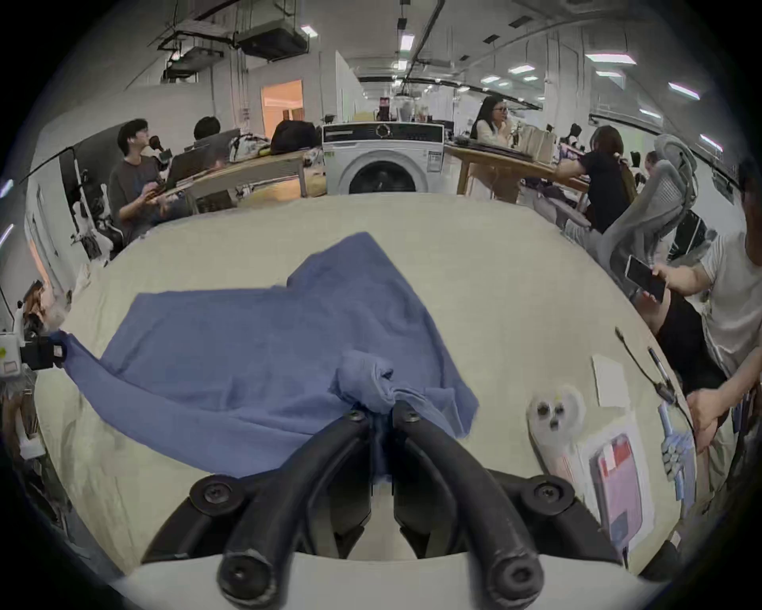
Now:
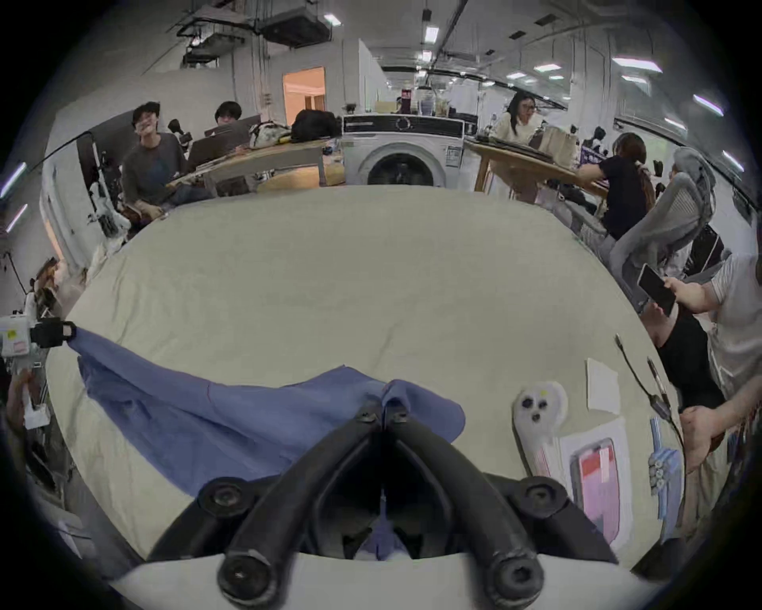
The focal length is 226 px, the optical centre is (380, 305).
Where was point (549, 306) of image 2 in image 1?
[547, 304]
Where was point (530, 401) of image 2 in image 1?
[546, 408]
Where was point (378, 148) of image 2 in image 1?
[358, 157]
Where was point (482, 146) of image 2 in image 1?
[462, 150]
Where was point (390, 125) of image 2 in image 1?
[370, 133]
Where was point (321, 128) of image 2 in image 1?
[301, 138]
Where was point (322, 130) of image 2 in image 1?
[302, 140]
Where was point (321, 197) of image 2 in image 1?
[305, 208]
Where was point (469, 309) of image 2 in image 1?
[469, 314]
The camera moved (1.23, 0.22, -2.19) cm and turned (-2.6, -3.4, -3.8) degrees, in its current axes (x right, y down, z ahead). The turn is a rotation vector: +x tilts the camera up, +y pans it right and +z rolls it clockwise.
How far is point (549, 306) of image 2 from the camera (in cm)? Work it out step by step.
Match in image 1: (547, 304)
Lens distortion: too large to triangulate
Estimated depth ~ 33.5 cm
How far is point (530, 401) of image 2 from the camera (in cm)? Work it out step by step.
Match in image 1: (546, 408)
Lens distortion: too large to triangulate
Estimated depth ~ 19.8 cm
